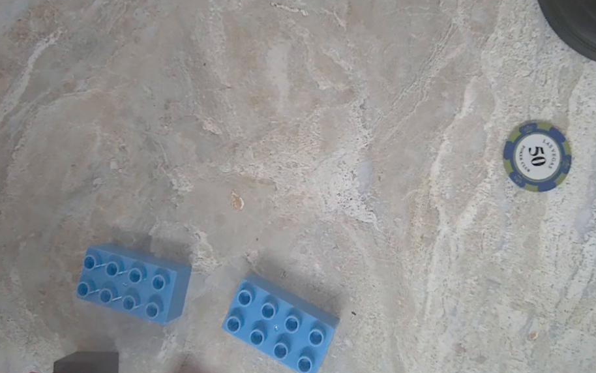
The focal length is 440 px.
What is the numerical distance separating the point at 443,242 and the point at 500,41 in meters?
0.125

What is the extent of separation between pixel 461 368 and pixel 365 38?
0.670 ft

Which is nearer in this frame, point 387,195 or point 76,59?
point 387,195

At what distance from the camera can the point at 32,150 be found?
34.9 cm

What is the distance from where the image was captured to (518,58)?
25.6cm

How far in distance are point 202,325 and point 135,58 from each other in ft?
0.587

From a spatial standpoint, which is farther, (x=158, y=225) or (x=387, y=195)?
(x=158, y=225)

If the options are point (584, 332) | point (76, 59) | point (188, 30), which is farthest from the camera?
point (76, 59)

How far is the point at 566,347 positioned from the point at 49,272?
34.5cm

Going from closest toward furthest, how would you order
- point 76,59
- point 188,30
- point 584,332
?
point 584,332
point 188,30
point 76,59

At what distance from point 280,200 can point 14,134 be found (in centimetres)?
20.5

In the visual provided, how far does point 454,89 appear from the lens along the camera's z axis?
26.7 cm

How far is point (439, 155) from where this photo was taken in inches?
10.61

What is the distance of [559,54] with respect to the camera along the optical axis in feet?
0.819

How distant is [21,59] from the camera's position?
13.90 inches

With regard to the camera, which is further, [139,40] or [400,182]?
[139,40]

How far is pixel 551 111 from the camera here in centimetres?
25.1

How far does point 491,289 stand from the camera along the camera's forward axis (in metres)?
0.260

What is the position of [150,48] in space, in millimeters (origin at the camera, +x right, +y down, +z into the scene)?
(-102, -92, 325)

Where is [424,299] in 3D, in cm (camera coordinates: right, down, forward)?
(8.1, 6.6, 27.2)

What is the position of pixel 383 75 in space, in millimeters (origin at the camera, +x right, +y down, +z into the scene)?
(57, -68, 280)

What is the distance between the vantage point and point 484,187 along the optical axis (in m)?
0.262

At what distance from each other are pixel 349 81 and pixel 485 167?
102 mm
